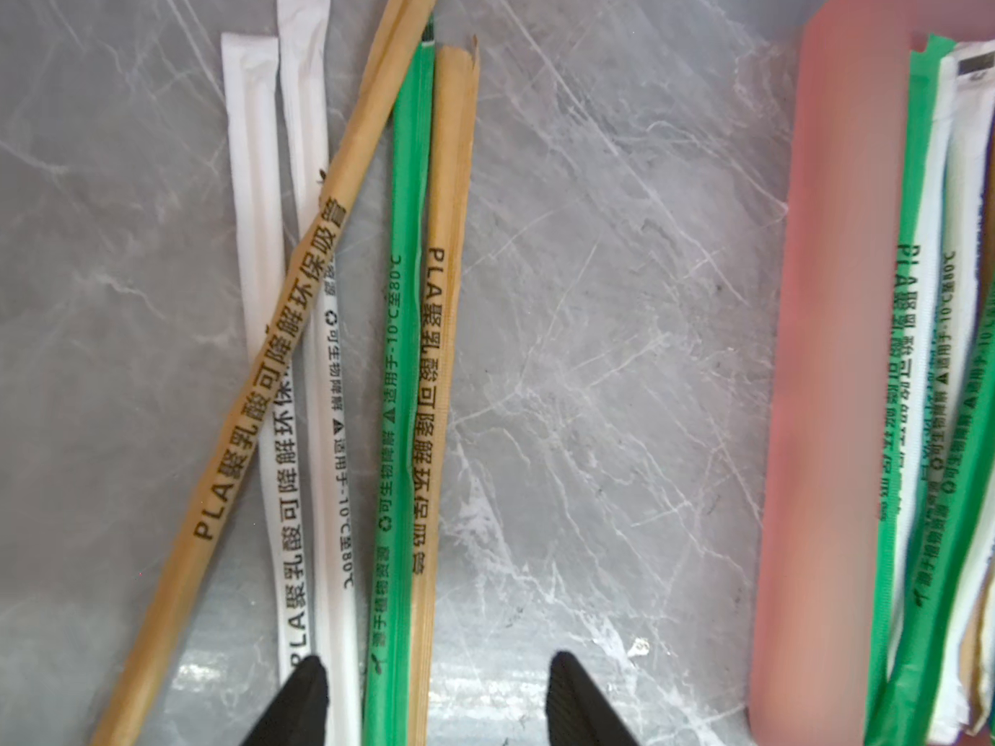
Query: Along the hand's own axes, what displacement gets it to the storage box at column 842, row 161? Measure in cm. Just the number. Count right and down and forward as positive.
Result: (+12.5, -8.3, +10.6)
Query: From the fingertips, how far forward (along the gripper axis) is the green straw at column 390, row 612? Measure in cm. Just the number.
Result: 3.6
Query: The green straw at column 390, row 612: left or right of the hand?
Result: left
